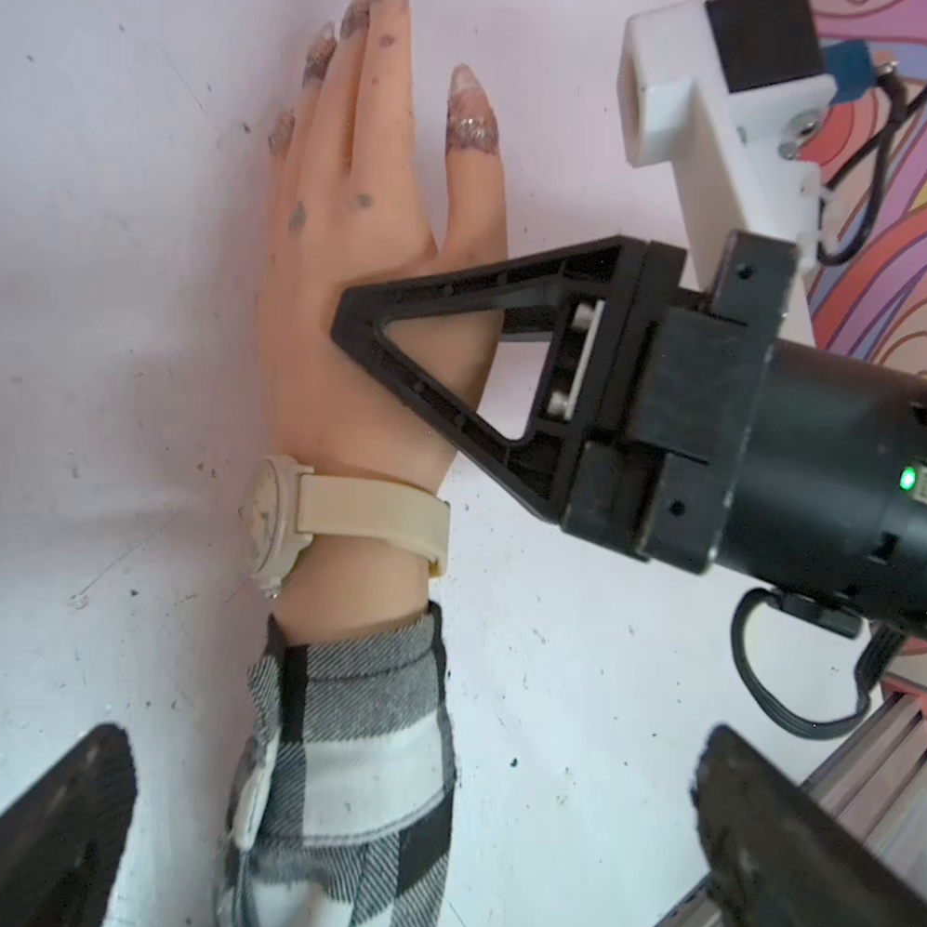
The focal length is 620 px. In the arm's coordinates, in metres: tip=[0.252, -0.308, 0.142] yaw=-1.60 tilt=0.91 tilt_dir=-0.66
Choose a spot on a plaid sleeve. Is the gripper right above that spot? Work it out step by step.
Plaid sleeve: pixel (349, 786)
Spot straight below the gripper: (153, 657)
Offset right in the image ≈ 0.034 m
Offset up in the image ≈ -0.026 m
Image right, in the arm's axes = (cos(yaw), sin(yaw)) = (cos(-1.60), sin(-1.60)) = (-0.029, -1.000)
Image up, in the arm's axes = (-sin(yaw), cos(yaw)) = (1.000, -0.029)
Move = offset right × image right + offset up × image up = 0.034 × (-0.029, -1.000) + (-0.026) × (1.000, -0.029) = (-0.027, -0.033) m
Target = tip + move = (0.252, -0.308) + (-0.027, -0.033) = (0.225, -0.341) m
Distance to move = √((-0.027)² + (-0.033)²) = 0.043 m
Lined up (within 0.02 m)? 0.043 ≥ 0.02, so no
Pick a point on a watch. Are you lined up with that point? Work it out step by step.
Watch: pixel (358, 513)
Spot straight below the gripper: (153, 657)
Offset right in the image ≈ 0.032 m
Offset up in the image ≈ 0.039 m
Image right, in the arm's axes = (cos(yaw), sin(yaw)) = (cos(-1.60), sin(-1.60)) = (-0.029, -1.000)
Image up, in the arm's axes = (-sin(yaw), cos(yaw)) = (1.000, -0.029)
Move = offset right × image right + offset up × image up = 0.032 × (-0.029, -1.000) + 0.039 × (1.000, -0.029) = (0.038, -0.033) m
Target = tip + move = (0.252, -0.308) + (0.038, -0.033) = (0.290, -0.341) m
Distance to move = √(0.038² + (-0.033)²) = 0.050 m
Lined up (within 0.02 m)? 0.050 ≥ 0.02, so no
